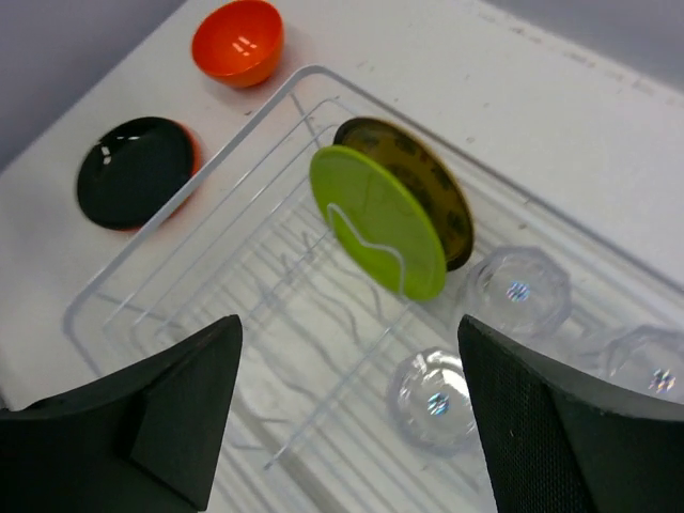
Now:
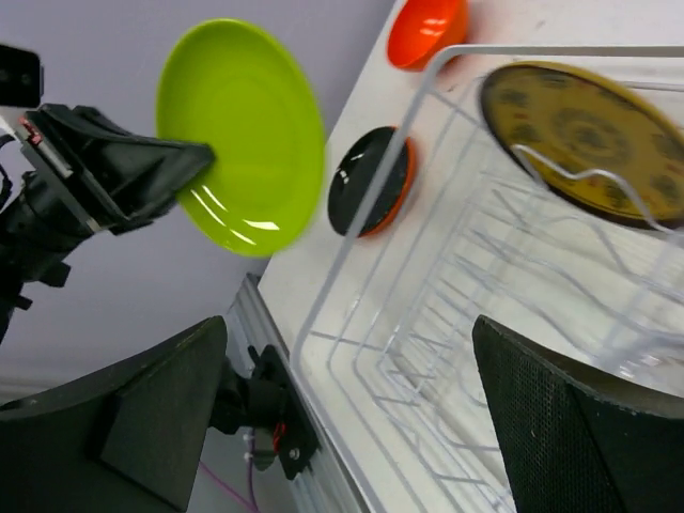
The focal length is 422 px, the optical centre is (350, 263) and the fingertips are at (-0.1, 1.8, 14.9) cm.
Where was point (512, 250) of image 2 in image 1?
[297, 279]
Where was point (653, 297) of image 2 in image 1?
[391, 341]
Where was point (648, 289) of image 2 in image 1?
[389, 331]
